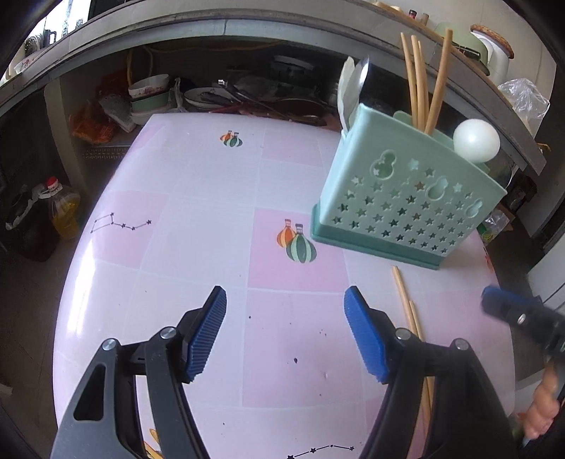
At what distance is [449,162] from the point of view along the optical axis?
0.428 feet

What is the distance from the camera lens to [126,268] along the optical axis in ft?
0.528

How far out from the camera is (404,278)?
218mm

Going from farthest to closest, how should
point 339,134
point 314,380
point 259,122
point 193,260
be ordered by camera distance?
1. point 339,134
2. point 259,122
3. point 193,260
4. point 314,380

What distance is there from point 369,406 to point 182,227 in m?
0.239

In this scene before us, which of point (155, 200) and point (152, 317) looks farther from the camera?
point (155, 200)

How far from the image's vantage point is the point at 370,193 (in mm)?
174

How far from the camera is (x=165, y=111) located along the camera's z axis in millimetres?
523

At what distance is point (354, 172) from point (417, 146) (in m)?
0.057

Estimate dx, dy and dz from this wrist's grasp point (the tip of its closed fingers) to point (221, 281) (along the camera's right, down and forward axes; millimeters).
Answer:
(-52, 2, 48)

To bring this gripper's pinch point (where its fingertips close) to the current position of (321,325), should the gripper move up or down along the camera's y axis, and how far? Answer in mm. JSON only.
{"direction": "down", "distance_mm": 39}

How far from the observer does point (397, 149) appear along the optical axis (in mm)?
136

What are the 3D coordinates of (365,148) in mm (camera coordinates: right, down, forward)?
(61, -66, 142)

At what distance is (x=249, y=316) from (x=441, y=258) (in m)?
0.241

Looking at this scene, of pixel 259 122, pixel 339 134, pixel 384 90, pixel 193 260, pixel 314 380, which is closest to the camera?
pixel 314 380

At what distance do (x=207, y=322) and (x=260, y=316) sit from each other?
8.6 centimetres

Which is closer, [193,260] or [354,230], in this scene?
[193,260]

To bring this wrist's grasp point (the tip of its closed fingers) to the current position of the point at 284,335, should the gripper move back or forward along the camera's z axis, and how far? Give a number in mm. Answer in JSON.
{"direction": "forward", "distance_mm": 29}

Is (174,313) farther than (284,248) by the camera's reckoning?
No

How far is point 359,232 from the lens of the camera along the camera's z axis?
0.212 meters

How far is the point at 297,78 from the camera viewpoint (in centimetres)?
60.8

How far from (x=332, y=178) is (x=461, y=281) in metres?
0.248

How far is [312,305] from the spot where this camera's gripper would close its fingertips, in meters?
0.062

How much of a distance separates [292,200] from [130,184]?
213 mm

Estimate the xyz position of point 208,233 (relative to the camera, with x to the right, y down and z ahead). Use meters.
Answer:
(-0.073, -0.004, 0.205)

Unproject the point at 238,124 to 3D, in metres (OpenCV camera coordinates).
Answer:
(-0.083, -0.213, 0.363)

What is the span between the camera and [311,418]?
0.391 ft
